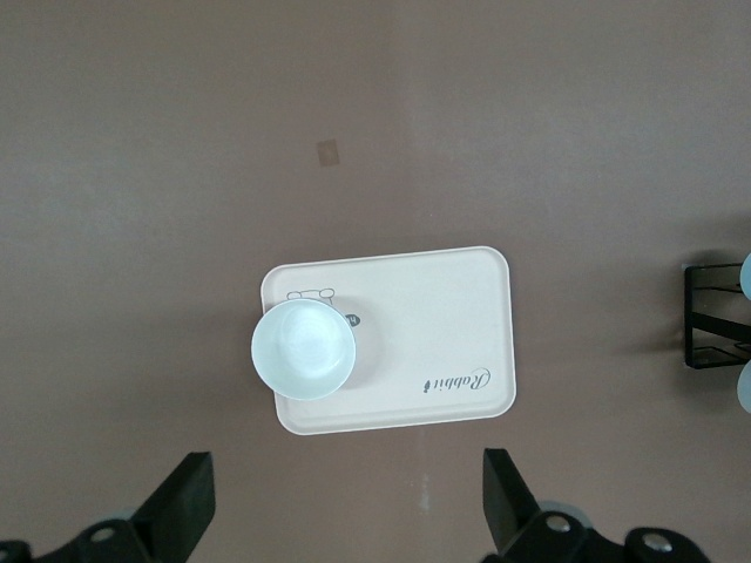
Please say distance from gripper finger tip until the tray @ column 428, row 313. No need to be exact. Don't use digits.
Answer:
Four hundred twelve millimetres.
